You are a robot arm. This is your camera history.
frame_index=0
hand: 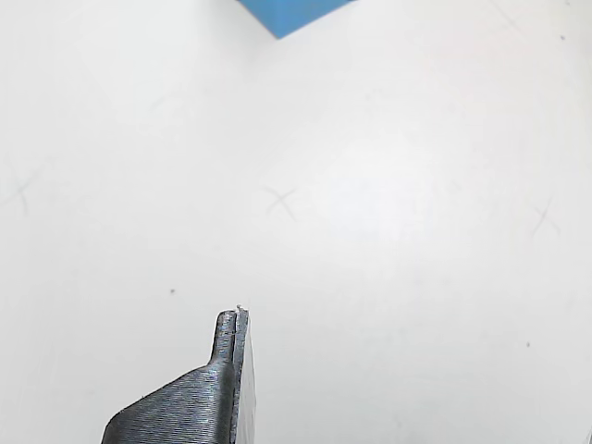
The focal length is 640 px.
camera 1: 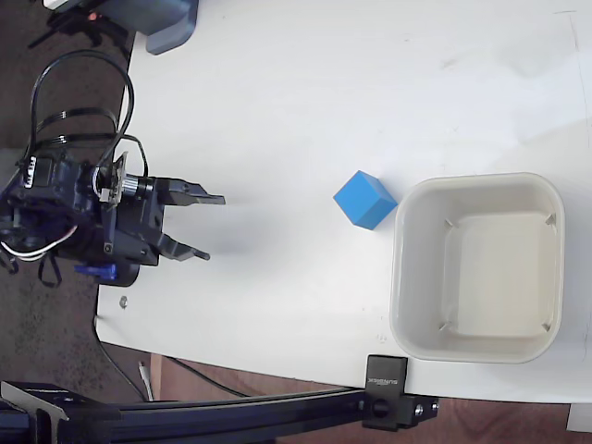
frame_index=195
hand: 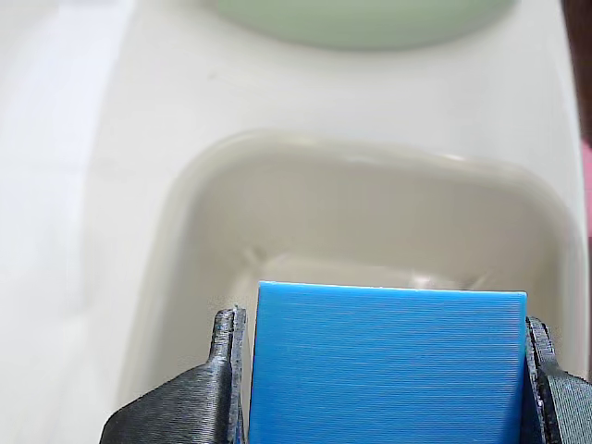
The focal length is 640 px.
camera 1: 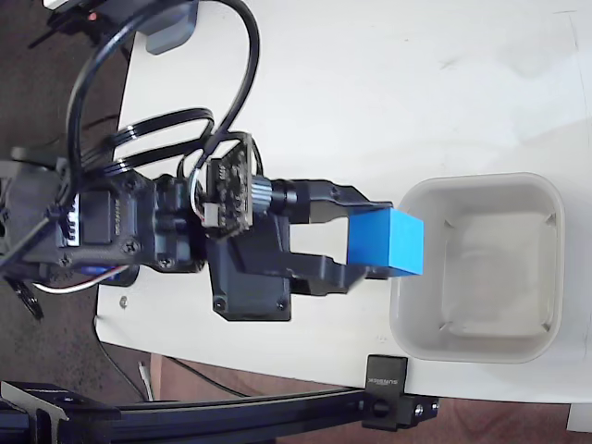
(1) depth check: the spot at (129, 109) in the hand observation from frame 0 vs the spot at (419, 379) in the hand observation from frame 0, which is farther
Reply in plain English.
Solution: The spot at (129, 109) in the hand observation from frame 0 is the farther one.
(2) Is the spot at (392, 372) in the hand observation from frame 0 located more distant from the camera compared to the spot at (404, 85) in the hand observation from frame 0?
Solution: Nope
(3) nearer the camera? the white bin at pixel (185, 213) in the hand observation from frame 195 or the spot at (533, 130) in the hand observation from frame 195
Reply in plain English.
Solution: The white bin at pixel (185, 213) in the hand observation from frame 195 is closer.
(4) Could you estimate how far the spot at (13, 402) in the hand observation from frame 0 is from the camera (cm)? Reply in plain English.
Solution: Maybe 17.7 centimetres.
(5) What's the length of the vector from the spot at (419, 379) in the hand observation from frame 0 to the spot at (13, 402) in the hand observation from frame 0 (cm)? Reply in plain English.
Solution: roughly 13.1 centimetres
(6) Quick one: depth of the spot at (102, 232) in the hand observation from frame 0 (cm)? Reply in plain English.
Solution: The depth is 20.3 centimetres.
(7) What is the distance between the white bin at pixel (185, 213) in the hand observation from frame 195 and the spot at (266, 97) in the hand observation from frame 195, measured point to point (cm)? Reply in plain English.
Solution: About 14.1 centimetres, straight-line.
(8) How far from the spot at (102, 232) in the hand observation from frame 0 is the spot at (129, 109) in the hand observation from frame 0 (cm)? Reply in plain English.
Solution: Around 4.9 centimetres.
